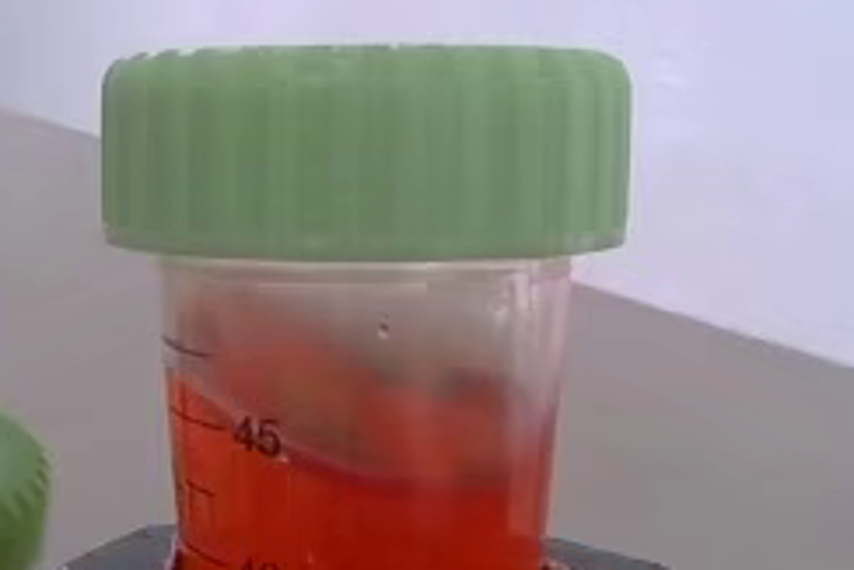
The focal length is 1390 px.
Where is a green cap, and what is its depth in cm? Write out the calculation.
Pixel: (386, 152)
Edge pixels: (103, 153), (628, 153)
Size in the image = 628 - 103 = 525 px
Real size ≈ 3.1 cm
Depth = focal length · real size / size in the image = 1390 · 3.1 / 525 = 8.2 cm
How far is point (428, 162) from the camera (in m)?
0.075
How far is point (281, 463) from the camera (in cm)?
8.3
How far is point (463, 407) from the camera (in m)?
0.082
